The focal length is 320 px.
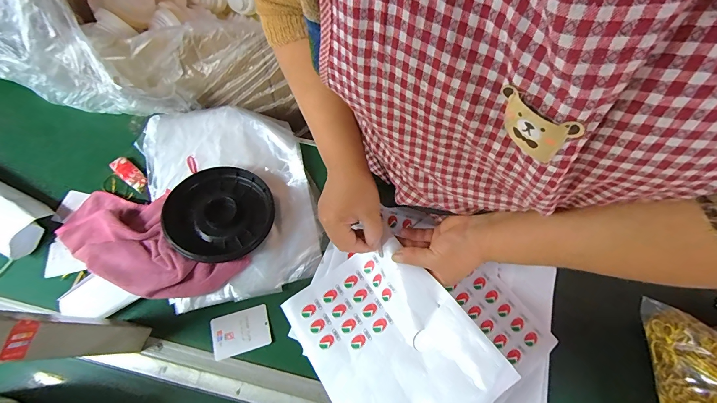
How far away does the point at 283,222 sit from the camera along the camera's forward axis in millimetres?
456

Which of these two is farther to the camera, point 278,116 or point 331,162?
point 278,116

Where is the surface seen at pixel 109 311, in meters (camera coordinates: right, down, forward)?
(-0.309, 0.136, 0.392)

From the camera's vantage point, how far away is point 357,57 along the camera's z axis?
215 millimetres

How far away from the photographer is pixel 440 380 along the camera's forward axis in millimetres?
339

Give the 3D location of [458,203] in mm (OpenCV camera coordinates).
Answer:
(101, 2, 319)

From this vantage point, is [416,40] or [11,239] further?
[11,239]

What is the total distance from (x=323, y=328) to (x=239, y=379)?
0.116 metres

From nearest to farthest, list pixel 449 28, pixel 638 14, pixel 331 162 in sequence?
pixel 638 14 < pixel 449 28 < pixel 331 162

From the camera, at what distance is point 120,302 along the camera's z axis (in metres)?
0.397

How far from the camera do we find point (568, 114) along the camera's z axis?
0.520 feet

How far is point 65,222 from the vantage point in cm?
45.3

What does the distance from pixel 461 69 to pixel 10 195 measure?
612 mm

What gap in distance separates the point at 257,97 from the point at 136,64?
18.7 cm

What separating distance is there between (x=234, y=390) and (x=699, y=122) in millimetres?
466

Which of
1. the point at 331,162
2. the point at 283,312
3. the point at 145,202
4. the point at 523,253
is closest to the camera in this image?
the point at 523,253

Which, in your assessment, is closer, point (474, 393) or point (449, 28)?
point (449, 28)

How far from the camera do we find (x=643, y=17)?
4.72 inches

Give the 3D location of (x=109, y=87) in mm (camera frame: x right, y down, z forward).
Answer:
(-370, -169, 469)

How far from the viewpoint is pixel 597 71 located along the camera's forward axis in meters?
0.138

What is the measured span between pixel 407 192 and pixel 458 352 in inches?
7.17

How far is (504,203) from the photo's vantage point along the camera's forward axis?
29.1 cm

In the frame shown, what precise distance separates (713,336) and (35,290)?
2.722 feet
